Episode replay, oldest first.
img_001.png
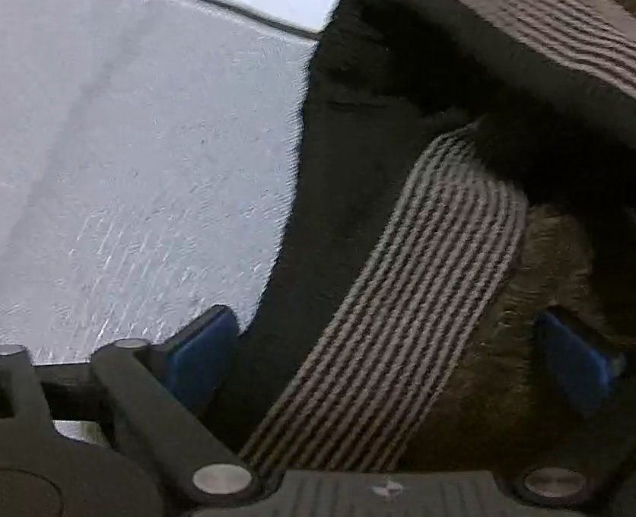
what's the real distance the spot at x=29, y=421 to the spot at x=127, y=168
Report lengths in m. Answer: ~0.123 meters
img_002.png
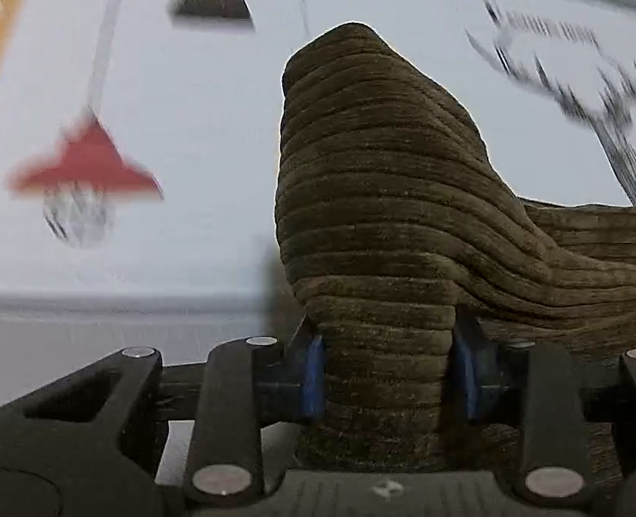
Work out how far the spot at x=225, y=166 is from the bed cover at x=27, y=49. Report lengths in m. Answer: ~0.147 meters
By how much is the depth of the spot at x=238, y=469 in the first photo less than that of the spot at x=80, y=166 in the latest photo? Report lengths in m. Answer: 0.192 meters
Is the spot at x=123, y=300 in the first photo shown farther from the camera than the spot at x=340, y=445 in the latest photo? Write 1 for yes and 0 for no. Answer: 1
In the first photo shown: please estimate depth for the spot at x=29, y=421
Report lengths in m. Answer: ~0.073 meters
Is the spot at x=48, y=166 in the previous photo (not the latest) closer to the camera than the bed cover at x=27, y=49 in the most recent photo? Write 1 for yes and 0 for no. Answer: 1
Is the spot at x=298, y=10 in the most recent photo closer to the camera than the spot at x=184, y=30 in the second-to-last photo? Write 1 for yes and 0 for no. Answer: 0
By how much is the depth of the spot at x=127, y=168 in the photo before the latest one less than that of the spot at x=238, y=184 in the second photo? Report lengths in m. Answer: 0.096 meters
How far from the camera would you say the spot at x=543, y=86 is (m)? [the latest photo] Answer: ~0.383 meters
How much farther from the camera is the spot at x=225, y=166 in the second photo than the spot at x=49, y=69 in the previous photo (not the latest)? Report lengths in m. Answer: 0.084 meters
